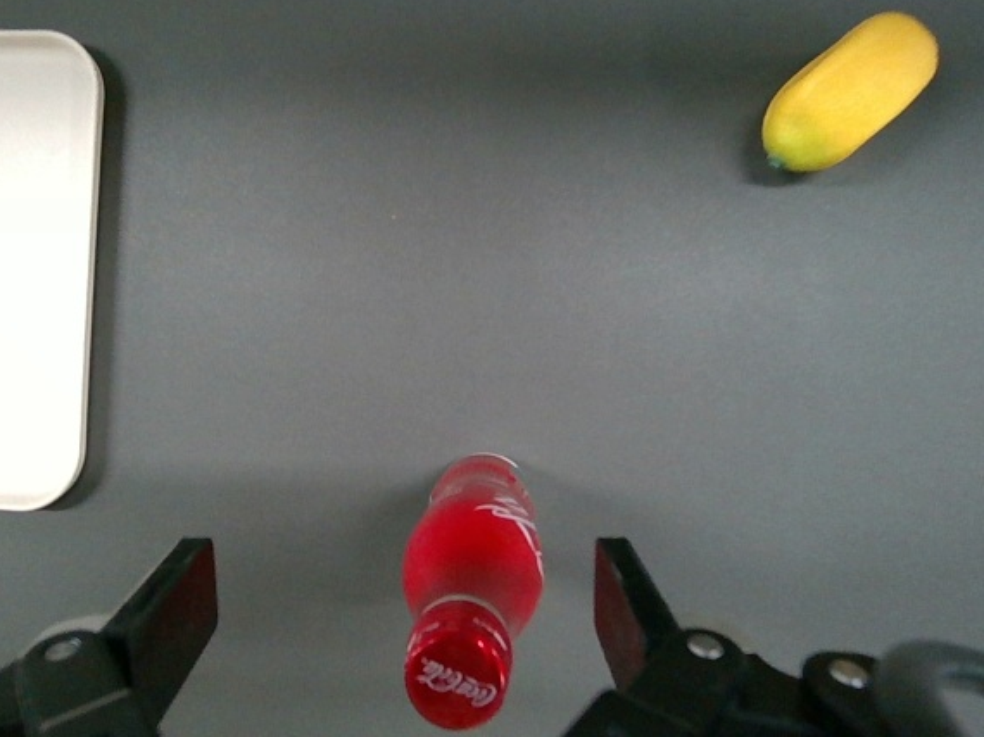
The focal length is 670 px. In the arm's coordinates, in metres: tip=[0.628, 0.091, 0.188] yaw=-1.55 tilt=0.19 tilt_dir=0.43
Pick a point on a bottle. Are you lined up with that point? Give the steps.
Bottle: at (473, 584)
Spot straight below the gripper: (452, 439)
Error right in the image: about 0.015 m
Error up in the image: about -0.024 m
Image right, in the arm's axes = (cos(yaw), sin(yaw)) = (cos(-1.55), sin(-1.55)) = (0.021, -1.000)
Image up, in the arm's axes = (-sin(yaw), cos(yaw)) = (1.000, 0.021)
Move = error right * image right + error up * image up = 0.015 * (0.021, -1.000) + (-0.024) * (1.000, 0.021) = (-0.024, -0.016) m
New position = tip + move = (0.628, 0.091) + (-0.024, -0.016) = (0.604, 0.075) m
Distance to move = sqrt((-0.024)^2 + (-0.016)^2) = 0.029 m
Lined up (within 0.02 m)? 0.029 >= 0.02, so no
